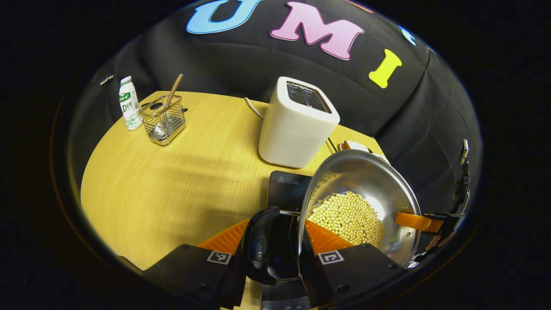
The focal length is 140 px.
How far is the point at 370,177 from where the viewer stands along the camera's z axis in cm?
21.6

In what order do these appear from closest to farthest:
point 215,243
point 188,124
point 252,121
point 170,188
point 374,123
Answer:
point 215,243 → point 170,188 → point 188,124 → point 252,121 → point 374,123

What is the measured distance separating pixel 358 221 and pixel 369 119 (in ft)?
2.328

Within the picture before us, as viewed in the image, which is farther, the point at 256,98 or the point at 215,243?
the point at 256,98

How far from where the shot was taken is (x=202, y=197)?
217 mm

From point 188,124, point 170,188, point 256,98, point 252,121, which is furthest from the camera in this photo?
point 256,98

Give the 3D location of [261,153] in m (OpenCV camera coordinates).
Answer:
(-0.028, -0.012, 0.298)

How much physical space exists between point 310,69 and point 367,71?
0.989ft

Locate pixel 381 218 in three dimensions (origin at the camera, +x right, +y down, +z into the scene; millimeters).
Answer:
(222, 144, 197)

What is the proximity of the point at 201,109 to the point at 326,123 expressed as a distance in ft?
1.308

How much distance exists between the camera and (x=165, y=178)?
0.211 meters

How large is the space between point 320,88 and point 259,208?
572 millimetres

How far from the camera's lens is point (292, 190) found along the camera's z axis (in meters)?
0.221

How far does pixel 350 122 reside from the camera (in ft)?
2.110

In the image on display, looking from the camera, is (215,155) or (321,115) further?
(215,155)

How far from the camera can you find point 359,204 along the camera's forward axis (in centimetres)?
20.8

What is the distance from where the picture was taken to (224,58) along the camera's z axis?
15.64 inches

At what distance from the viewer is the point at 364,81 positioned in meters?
0.457

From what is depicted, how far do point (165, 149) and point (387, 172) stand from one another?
0.486 metres

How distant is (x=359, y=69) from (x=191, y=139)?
0.728 metres

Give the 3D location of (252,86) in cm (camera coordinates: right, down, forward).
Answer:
(-9.8, -34.7, 51.6)

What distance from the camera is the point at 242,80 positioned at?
1.603 ft

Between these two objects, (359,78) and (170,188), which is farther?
(359,78)
